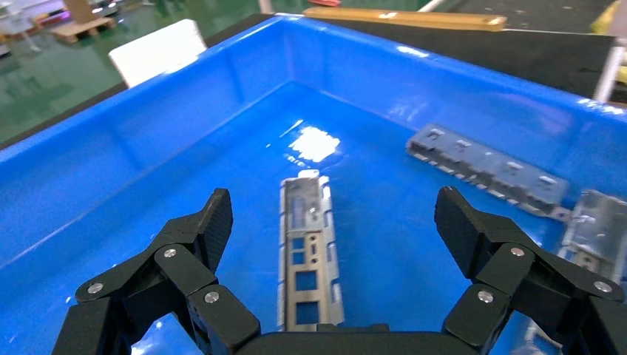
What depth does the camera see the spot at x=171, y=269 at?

The depth is 9.7 cm.

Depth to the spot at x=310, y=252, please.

I'd estimate 25.2 cm.

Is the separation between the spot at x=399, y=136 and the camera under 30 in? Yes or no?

yes

